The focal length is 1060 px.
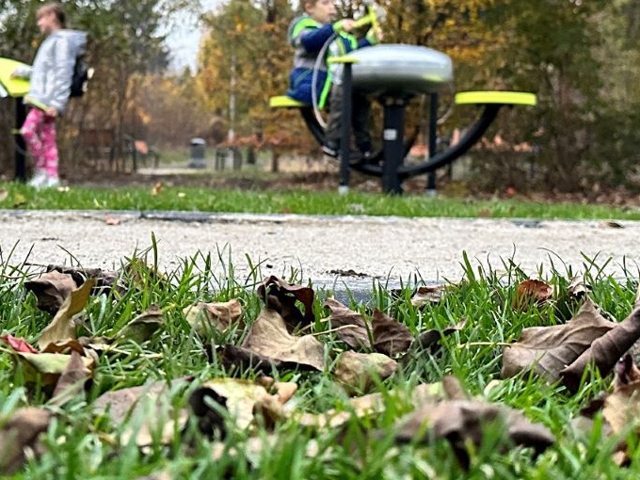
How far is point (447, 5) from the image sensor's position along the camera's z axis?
13.7 meters

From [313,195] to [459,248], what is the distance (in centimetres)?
338

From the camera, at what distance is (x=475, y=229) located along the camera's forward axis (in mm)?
5263

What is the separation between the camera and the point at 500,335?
203cm

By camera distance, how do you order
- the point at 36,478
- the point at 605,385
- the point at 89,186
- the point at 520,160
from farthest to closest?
the point at 520,160 > the point at 89,186 > the point at 605,385 > the point at 36,478

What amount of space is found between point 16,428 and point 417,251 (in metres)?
2.90

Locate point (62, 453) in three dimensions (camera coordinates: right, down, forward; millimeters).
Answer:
(-284, 233, 1170)

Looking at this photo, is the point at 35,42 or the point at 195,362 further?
the point at 35,42

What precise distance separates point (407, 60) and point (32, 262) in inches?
223

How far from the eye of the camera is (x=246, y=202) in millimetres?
6363

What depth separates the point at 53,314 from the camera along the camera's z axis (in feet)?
6.97

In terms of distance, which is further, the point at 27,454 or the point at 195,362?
the point at 195,362

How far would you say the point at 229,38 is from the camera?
61.0 ft

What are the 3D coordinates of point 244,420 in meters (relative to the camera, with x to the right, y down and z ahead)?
(-0.10, 0.22, 1.35)

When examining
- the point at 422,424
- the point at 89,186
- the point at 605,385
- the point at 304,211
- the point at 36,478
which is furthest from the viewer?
the point at 89,186

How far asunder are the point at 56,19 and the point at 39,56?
43 centimetres

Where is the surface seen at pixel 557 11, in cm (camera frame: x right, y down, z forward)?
(279, -270, 1256)

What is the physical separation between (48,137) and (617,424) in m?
8.30

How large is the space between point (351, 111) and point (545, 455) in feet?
25.4

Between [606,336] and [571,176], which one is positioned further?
[571,176]

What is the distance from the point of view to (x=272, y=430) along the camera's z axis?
1345 mm

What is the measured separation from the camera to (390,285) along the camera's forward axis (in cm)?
269

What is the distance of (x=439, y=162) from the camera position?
9.26 metres
